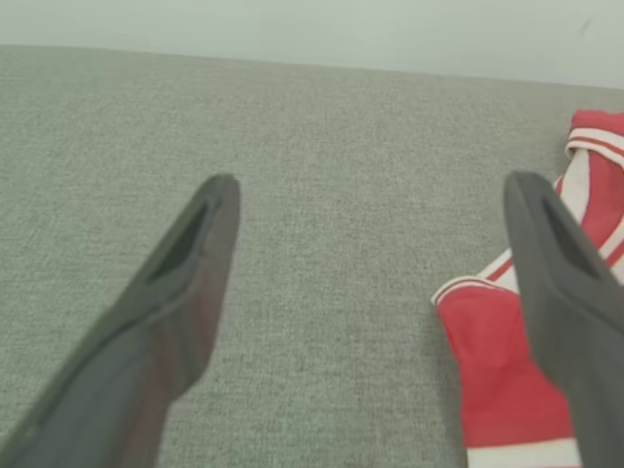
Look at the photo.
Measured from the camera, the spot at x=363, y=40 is 60.6 centimetres away.
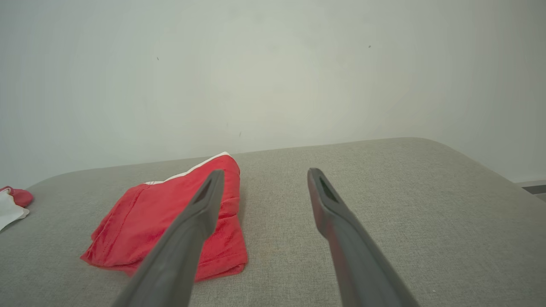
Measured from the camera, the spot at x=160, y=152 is 69.6 centimetres away.
